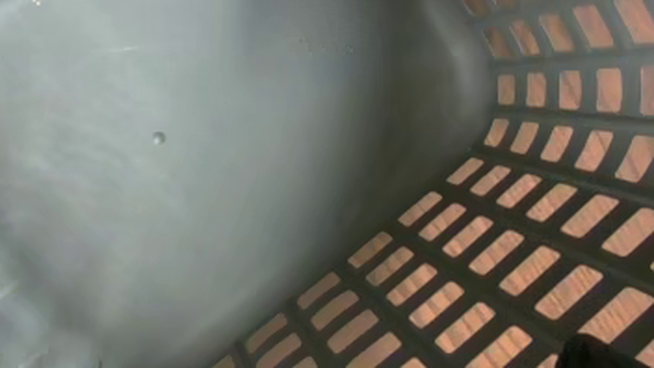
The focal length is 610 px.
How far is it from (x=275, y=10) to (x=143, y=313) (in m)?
0.189

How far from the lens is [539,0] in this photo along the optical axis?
1.016ft

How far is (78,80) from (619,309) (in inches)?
10.67

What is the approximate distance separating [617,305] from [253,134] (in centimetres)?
19.8

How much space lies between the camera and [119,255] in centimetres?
33.3

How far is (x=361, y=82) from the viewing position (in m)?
0.358

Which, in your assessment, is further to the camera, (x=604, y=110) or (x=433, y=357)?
(x=604, y=110)

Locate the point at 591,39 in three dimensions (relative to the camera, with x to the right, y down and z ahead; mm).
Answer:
(126, -70, 301)

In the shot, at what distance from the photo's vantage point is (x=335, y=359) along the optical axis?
29.7 cm

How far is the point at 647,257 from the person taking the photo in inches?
9.64

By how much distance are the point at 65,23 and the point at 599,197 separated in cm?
27.7

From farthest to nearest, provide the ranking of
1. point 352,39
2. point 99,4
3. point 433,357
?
1. point 352,39
2. point 99,4
3. point 433,357

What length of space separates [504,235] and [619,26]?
108mm

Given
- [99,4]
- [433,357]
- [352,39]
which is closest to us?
[433,357]

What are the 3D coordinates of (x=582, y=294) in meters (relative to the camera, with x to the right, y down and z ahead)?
(0.098, 0.042, 0.247)

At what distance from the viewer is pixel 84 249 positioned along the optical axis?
0.327 metres

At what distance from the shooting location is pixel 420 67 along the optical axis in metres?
0.368

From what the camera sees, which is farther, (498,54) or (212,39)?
(498,54)

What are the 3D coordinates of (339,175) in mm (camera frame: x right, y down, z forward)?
(6, -5, 364)

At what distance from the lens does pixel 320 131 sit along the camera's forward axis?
35.6 centimetres

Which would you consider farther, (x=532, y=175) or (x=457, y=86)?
(x=457, y=86)

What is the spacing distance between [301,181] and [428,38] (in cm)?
11.5

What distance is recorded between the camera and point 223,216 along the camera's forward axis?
1.139ft
